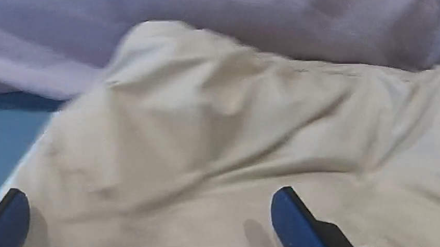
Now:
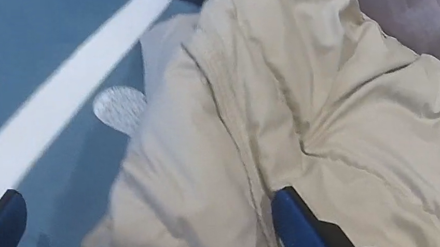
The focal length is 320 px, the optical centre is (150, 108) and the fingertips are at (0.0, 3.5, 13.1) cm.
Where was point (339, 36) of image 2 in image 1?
[198, 120]
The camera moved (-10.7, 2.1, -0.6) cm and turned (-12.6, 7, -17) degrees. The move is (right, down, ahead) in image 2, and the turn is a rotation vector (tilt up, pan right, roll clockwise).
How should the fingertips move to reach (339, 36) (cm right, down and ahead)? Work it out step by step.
Match in image 1: (198, 120)
Lens distortion: too large to triangulate
Depth ≈ 16.3 cm
Right of the camera ≈ 11.3 cm
Down from the camera ≈ -4.3 cm
From the fingertips = (right, down, depth) − fingertips = (11.3, -4.3, 16.3) − (0.0, 3.5, 13.1) = (11.3, -7.8, 3.2) cm
Between the fingers? no
